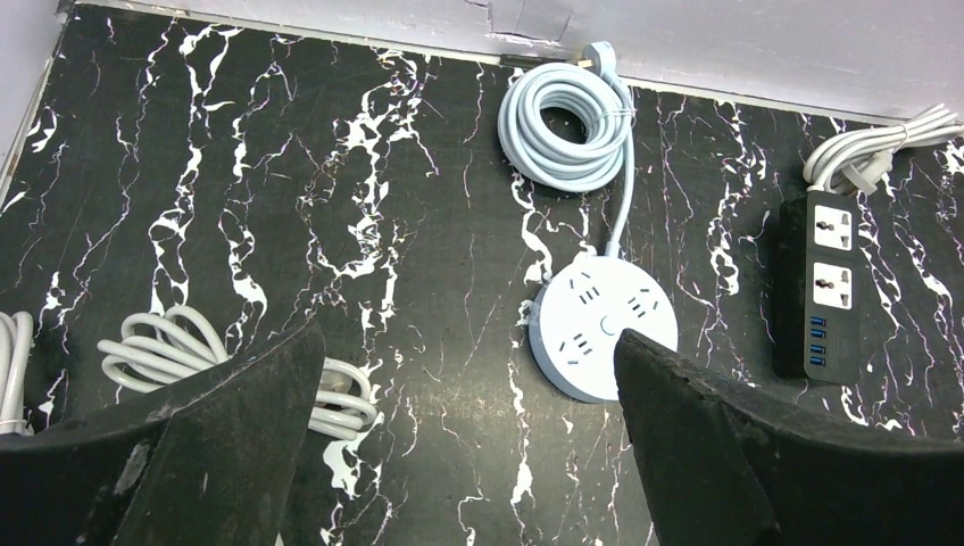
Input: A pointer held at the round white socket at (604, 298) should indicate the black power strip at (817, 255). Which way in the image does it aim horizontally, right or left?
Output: right
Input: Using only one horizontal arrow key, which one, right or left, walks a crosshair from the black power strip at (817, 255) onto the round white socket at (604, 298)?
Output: left
